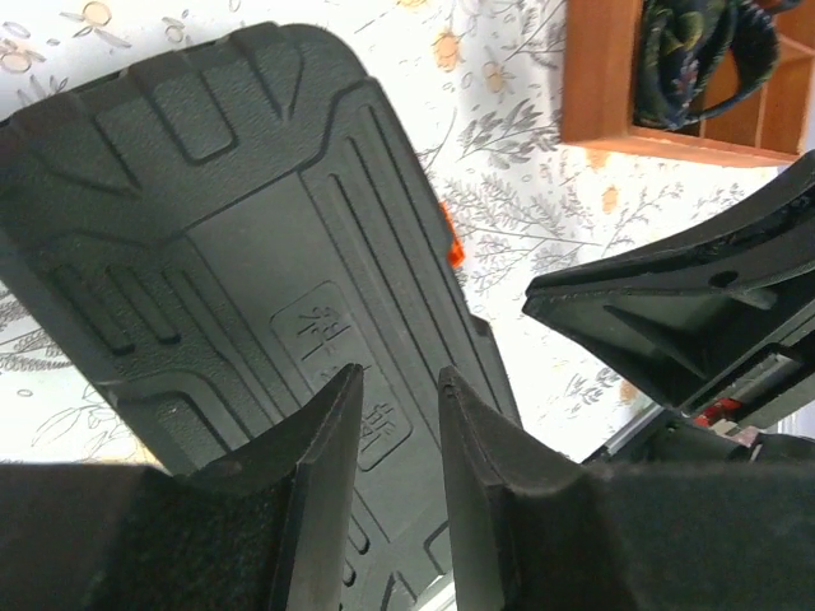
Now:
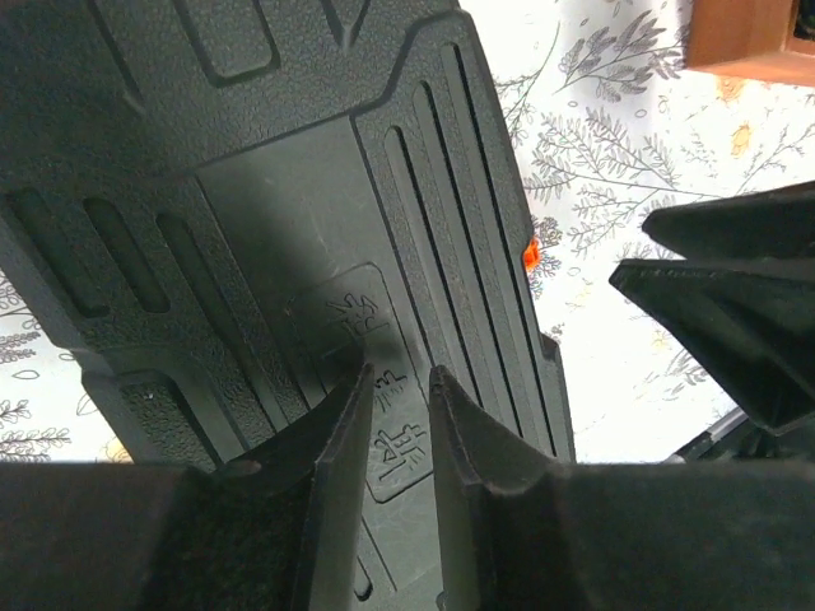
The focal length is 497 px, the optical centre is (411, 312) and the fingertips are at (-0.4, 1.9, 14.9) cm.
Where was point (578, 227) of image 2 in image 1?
[480, 271]
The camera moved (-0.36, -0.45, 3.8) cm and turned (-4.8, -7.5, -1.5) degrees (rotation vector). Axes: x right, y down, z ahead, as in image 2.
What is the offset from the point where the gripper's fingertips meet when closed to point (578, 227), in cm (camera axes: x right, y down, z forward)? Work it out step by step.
In image 1: (480, 271)
Lens distortion: small
With the camera's turn undone = (480, 271) rotated by (4.8, 7.5, 1.5) degrees = (551, 230)
Shift in x = 551 - 578 = -27 px
Pixels from centre = 551 - 411 = 140 px
Depth = (focal length * move right - pixels from centre * move ahead) / shift = (497 * (-0.36) - 140 * 3.8) / (-27) = (-178.92 - 532) / (-27) = -710.92 / (-27) = 26.3 cm
Right of the camera = (x - centre x) * depth / focal length = (578 - 411) * 26.3 / 497 = 8.8 cm
Down from the camera = (y - centre y) * depth / focal length = (227 - 312) * 26.3 / 497 = -4.5 cm
Offset = (right, down, depth) - fingertips = (8.8, -4.5, 26.3) - (-0.4, 1.9, 14.9) = (9.2, -6.4, 11.4) cm
Between the fingers? no
